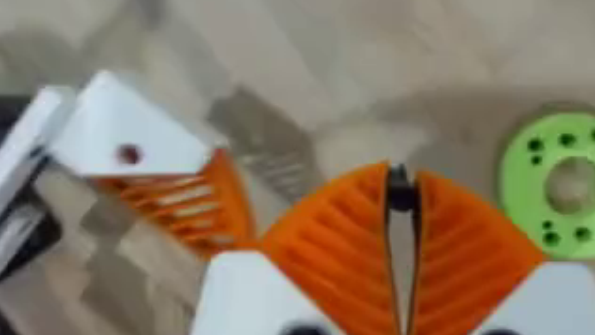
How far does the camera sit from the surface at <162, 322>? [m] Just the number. 0.47
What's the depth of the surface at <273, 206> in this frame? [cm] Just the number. 45
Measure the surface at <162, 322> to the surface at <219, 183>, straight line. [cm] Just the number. 22
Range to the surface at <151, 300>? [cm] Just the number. 47
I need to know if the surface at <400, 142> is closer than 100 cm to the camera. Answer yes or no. Yes.
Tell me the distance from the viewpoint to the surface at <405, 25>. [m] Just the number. 0.42
